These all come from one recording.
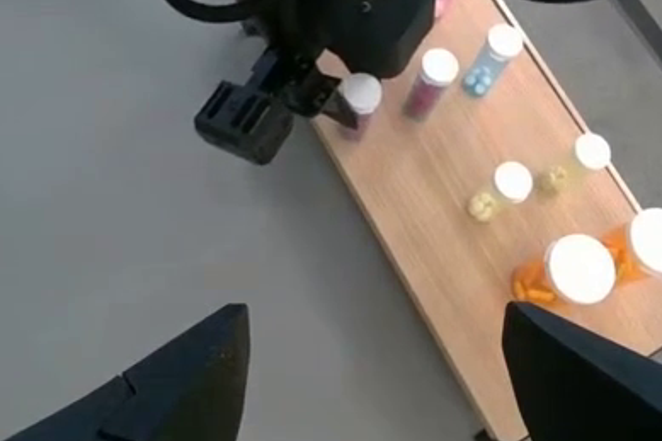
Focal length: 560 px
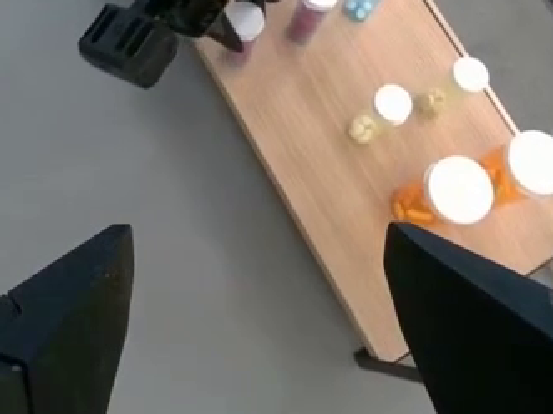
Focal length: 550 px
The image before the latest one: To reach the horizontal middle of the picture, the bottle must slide left.
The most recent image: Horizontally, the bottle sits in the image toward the right.
